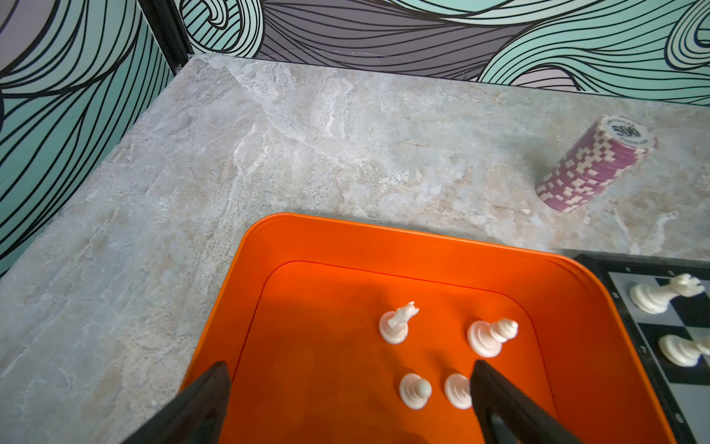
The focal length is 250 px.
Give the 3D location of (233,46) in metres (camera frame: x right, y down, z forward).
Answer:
(-0.172, -0.252, 0.369)

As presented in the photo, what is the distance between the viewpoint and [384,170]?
0.243m

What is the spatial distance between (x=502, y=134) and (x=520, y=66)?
6.55 inches

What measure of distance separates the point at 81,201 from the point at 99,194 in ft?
0.041

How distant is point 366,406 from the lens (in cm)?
13.7

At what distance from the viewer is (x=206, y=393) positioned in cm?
7.7

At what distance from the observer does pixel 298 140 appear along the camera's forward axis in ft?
0.848

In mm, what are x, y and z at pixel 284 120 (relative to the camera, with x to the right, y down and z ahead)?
(-73, -112, 277)

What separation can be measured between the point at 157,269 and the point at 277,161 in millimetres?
127

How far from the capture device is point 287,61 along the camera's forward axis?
14.92 inches

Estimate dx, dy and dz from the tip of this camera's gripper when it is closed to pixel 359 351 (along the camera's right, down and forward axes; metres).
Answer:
(0.007, 0.019, 0.058)

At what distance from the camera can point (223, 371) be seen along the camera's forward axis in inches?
3.60

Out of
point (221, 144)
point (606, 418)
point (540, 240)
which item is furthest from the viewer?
point (221, 144)

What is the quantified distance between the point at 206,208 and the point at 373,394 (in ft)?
0.593

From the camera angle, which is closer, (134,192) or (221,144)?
(134,192)

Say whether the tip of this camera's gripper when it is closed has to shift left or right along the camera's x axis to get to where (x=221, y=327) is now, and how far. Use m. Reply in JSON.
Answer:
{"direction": "left", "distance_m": 0.057}

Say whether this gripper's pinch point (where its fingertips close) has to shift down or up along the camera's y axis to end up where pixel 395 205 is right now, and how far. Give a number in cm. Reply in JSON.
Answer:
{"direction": "up", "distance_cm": 7.0}

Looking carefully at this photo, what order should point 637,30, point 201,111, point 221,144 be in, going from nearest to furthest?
point 221,144 < point 201,111 < point 637,30

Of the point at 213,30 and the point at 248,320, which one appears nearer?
the point at 248,320

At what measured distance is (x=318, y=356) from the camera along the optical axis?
14.9 cm

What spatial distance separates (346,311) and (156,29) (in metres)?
0.430

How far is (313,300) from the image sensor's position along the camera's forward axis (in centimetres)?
16.7

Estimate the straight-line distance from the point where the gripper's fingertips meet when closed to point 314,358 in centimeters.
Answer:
6.2

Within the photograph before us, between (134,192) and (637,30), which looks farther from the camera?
(637,30)

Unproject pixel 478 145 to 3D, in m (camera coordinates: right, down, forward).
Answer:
(0.141, -0.085, 0.272)

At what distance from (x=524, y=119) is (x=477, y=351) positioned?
0.281 m

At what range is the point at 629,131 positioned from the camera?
18.2cm
